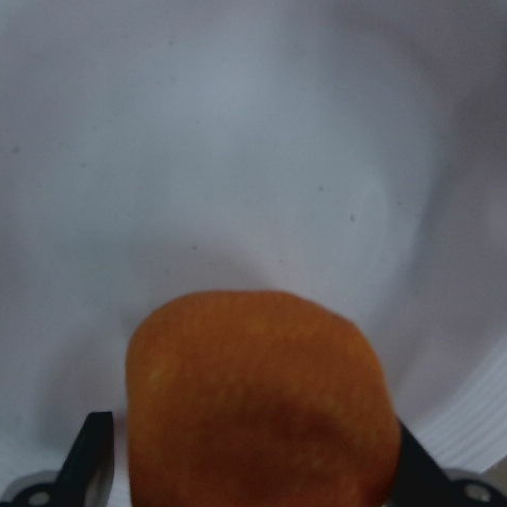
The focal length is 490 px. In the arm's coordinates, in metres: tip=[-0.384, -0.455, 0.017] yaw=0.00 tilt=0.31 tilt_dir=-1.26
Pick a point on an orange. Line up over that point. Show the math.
Orange: pixel (255, 396)
Spot straight below the gripper: (228, 392)
Offset right in the picture ≈ -0.001 m
Offset up in the picture ≈ 0.041 m
Picture right, in the arm's axes = (cos(yaw), sin(yaw)) = (cos(0.00), sin(0.00)) = (1.000, 0.000)
Picture up, in the arm's axes = (-sin(yaw), cos(yaw)) = (0.000, 1.000)
Move = offset right * picture right + offset up * picture up = -0.001 * (1.000, 0.000) + 0.041 * (0.000, 1.000) = (-0.001, 0.041) m
Target = tip + move = (-0.384, -0.455) + (-0.001, 0.041) = (-0.385, -0.414) m
Distance to move = sqrt((-0.001)^2 + 0.041^2) = 0.041 m
Lined up already (within 0.02 m)? 0.041 >= 0.02, so no
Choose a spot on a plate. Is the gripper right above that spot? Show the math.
Plate: pixel (176, 158)
Spot straight below the gripper: (228, 392)
Offset right in the picture ≈ -0.015 m
Offset up in the picture ≈ 0.088 m
Picture right, in the arm's axes = (cos(yaw), sin(yaw)) = (cos(0.00), sin(0.00)) = (1.000, 0.000)
Picture up, in the arm's axes = (-sin(yaw), cos(yaw)) = (0.000, 1.000)
Move = offset right * picture right + offset up * picture up = -0.015 * (1.000, 0.000) + 0.088 * (0.000, 1.000) = (-0.015, 0.088) m
Target = tip + move = (-0.384, -0.455) + (-0.015, 0.088) = (-0.399, -0.367) m
Distance to move = sqrt((-0.015)^2 + 0.088^2) = 0.089 m
Lined up (within 0.02 m)? 0.089 >= 0.02, so no
